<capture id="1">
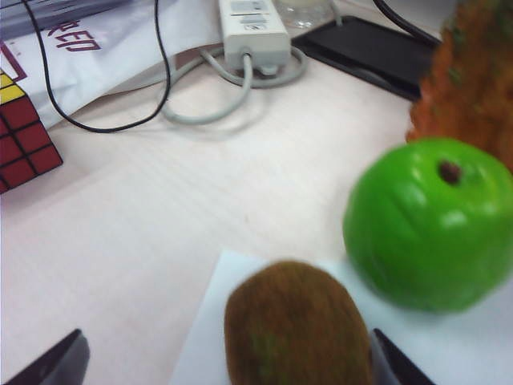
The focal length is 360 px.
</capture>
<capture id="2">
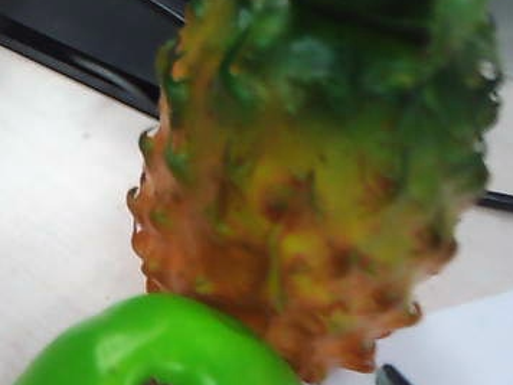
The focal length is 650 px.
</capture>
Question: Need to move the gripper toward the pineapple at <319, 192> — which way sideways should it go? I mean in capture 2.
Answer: right

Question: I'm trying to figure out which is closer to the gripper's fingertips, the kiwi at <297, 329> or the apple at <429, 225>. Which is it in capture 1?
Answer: kiwi

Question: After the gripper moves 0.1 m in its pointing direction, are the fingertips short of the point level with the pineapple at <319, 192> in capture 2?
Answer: No.

